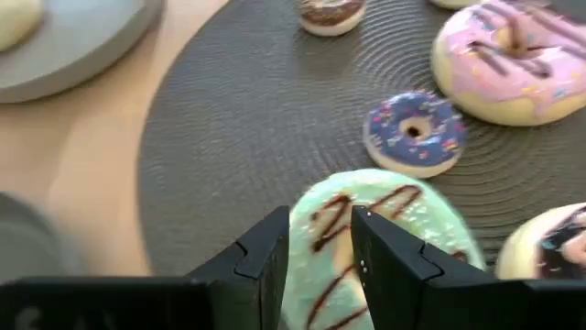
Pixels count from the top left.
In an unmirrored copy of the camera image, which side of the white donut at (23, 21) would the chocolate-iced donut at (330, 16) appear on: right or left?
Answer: Right
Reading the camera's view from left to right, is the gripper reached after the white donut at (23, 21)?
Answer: Yes
